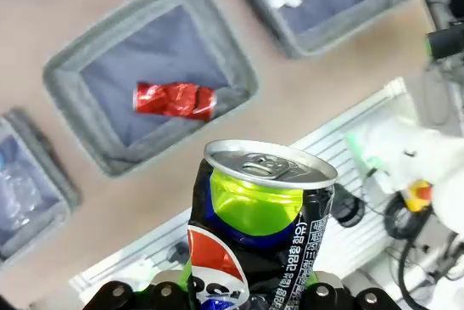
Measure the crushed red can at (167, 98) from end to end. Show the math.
Physical span ≈ 12.7 cm
Edges: (134, 94), (214, 104)
Apparent span = √((214 − 134)² + (104 − 94)²) = 81 px
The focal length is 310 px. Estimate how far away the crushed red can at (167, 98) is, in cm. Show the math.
Distance from the camera = focal length × physical span / apparent span = 310 × 12.7 / 81 = 48.6 cm
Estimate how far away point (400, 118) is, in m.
0.65
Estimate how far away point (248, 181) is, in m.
0.11
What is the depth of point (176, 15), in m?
0.47
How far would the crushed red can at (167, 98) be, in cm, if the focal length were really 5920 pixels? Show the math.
Distance from the camera = focal length × physical span / apparent span = 5920 × 12.7 / 81 = 928.2 cm
